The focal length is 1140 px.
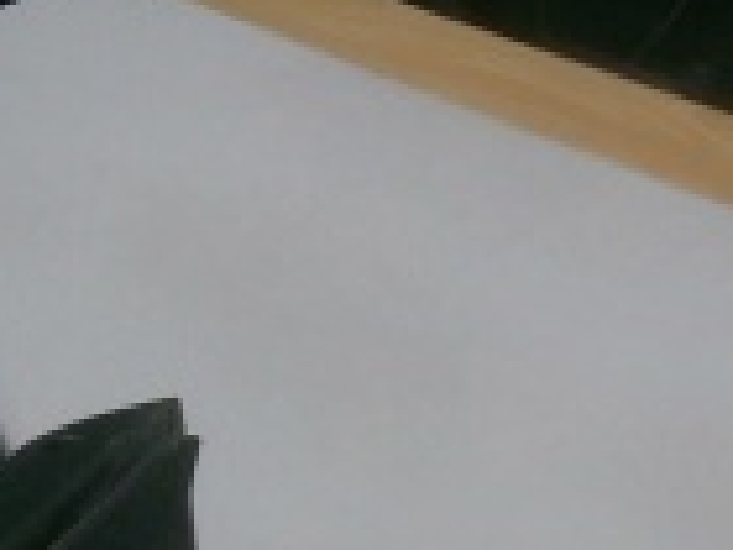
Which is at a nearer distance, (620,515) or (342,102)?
(620,515)

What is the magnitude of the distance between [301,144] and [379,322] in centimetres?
12.6

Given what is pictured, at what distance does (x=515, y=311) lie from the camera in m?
0.388

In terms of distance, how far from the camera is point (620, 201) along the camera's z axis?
1.427 feet

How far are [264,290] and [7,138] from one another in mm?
161

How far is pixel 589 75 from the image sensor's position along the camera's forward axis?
56.1 centimetres

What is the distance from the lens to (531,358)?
0.367m

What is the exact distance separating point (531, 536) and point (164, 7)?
1.276 feet

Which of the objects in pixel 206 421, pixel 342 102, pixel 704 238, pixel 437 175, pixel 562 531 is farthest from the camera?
pixel 342 102

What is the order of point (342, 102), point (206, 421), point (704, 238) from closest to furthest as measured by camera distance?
point (206, 421)
point (704, 238)
point (342, 102)

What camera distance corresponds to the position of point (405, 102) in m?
0.512

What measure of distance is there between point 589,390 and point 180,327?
0.140 meters

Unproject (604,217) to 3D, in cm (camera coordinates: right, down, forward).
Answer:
(9.1, -2.2, 42.7)

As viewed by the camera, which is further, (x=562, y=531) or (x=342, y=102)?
(x=342, y=102)

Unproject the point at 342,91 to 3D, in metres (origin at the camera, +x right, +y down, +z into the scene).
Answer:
(-0.008, -0.080, 0.525)

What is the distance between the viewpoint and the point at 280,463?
1.116 feet

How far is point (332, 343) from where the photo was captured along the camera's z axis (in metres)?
0.383

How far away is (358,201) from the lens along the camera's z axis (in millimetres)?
451

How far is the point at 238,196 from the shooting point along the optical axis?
0.462 meters

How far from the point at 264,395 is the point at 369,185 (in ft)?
0.405

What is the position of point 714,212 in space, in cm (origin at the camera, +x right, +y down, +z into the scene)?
(13.3, -2.5, 42.4)

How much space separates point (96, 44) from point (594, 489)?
36.3 centimetres

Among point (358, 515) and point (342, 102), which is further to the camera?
point (342, 102)
